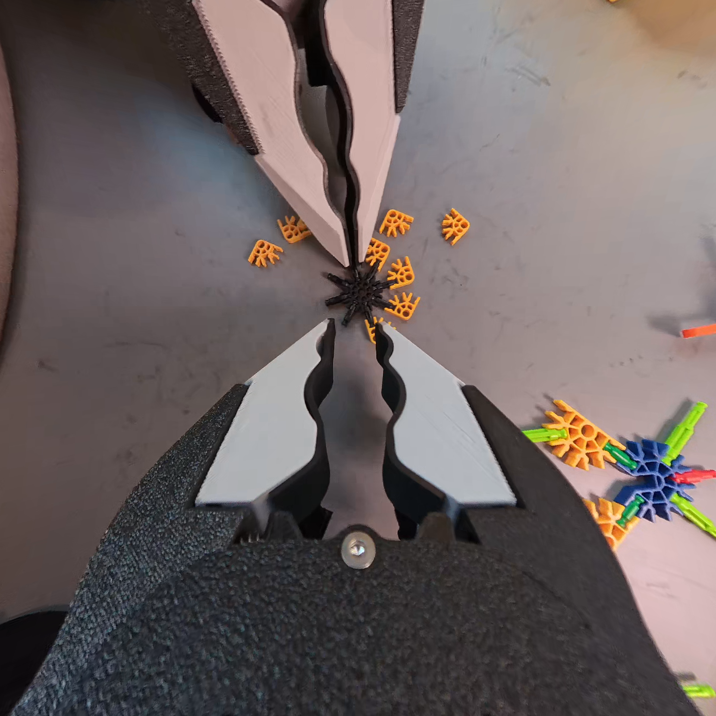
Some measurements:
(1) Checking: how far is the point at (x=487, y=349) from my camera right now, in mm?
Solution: About 161 millimeters from the camera.
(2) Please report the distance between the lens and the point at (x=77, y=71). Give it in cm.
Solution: Roughly 18.6 centimeters.
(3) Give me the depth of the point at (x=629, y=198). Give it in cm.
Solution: It's about 16.6 centimeters away.
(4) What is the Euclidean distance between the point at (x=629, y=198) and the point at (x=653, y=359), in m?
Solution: Just about 0.090 meters.
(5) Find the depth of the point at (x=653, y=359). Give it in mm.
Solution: 157 millimeters from the camera.
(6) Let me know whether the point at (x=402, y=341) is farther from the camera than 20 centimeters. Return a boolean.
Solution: false
